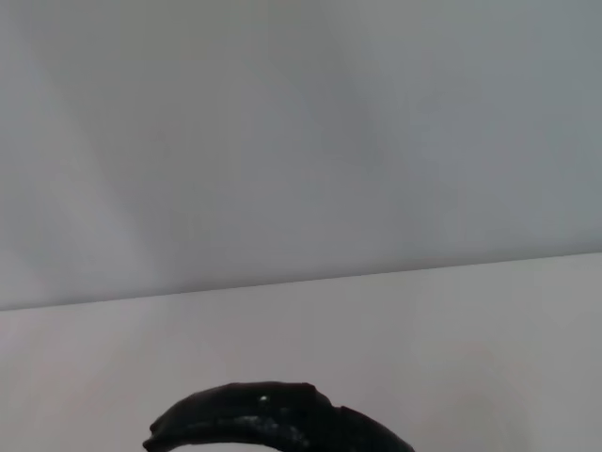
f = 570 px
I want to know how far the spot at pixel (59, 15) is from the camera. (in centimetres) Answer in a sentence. The spot at pixel (59, 15) appears at a camera distance of 44.4 centimetres.
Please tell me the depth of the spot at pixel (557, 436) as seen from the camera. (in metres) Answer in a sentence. Measured from the camera, the spot at pixel (557, 436) is 0.305 metres away.
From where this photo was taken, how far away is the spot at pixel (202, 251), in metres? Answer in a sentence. The depth of the spot at pixel (202, 251) is 0.552 metres.
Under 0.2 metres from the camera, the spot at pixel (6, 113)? no
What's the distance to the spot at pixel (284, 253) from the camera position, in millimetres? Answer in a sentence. The estimated depth of the spot at pixel (284, 253) from the camera is 520 millimetres.
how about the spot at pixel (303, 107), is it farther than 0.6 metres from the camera no
